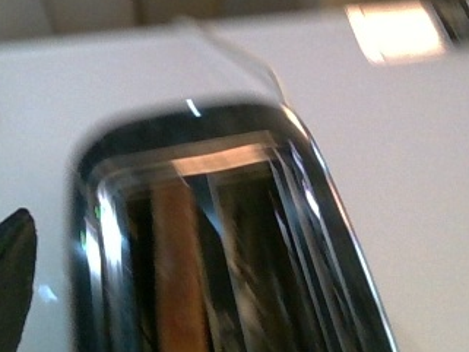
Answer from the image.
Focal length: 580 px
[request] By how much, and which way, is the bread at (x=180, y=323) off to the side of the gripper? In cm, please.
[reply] left: 3.0 cm
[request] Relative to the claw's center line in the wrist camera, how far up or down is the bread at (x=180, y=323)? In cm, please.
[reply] down: 15.4 cm
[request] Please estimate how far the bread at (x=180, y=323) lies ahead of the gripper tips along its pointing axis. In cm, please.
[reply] 10.7 cm
